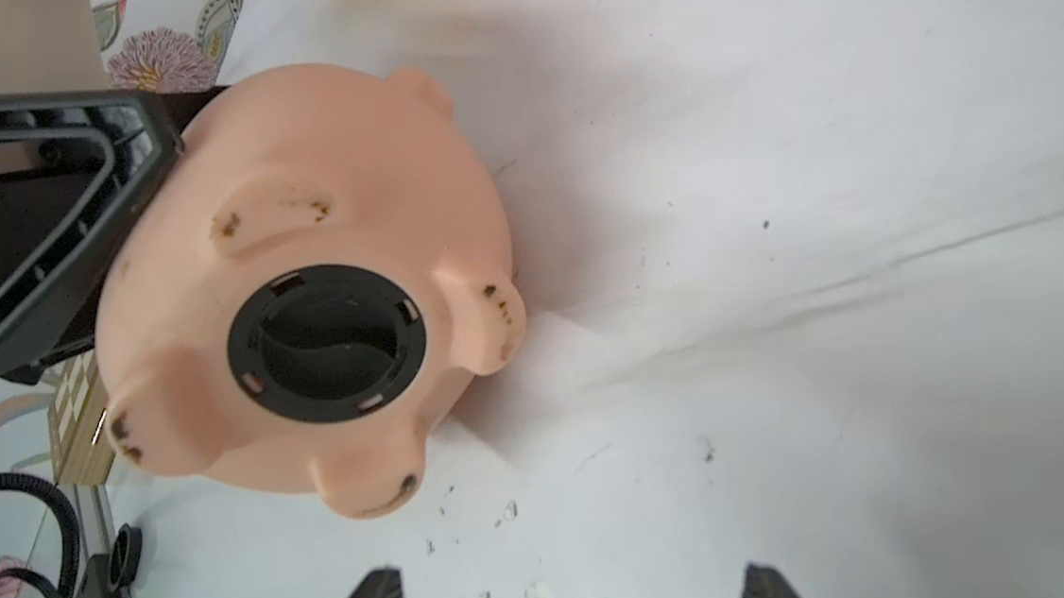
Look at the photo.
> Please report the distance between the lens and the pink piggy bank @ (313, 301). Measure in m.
Looks like 0.142m.
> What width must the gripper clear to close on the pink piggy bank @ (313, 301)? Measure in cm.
Around 8.8cm, I'd say.
